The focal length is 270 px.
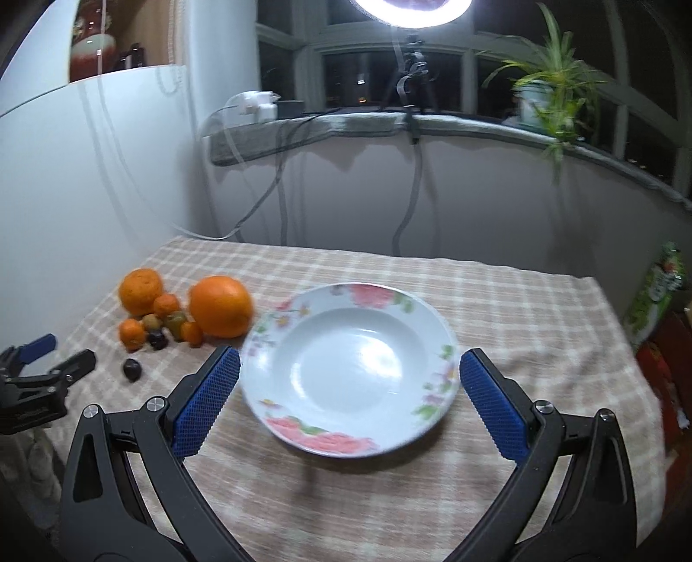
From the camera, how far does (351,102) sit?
1.076 m

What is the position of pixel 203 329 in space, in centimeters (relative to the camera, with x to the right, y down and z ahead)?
(-15.3, 5.9, 24.9)

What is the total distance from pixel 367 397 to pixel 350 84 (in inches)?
50.38

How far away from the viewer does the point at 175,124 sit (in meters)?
0.429

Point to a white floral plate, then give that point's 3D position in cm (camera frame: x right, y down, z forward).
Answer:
[277, 328], at (-6.7, 5.2, 24.2)

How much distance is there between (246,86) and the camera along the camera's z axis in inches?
24.04

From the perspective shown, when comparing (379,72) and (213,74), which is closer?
(213,74)

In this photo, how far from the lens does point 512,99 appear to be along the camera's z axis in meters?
0.804

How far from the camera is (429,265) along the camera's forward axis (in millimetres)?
360

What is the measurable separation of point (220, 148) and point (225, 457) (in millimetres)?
574

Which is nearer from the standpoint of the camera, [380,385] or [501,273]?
[380,385]

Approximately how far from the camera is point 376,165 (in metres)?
0.460

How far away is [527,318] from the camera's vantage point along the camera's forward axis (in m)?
0.261

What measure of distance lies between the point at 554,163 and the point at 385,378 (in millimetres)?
473

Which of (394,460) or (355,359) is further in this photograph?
(355,359)

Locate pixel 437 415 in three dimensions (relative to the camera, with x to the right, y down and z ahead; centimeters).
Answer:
(6.0, 9.6, 15.4)

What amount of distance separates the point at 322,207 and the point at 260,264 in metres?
0.216

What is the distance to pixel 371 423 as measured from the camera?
0.174m
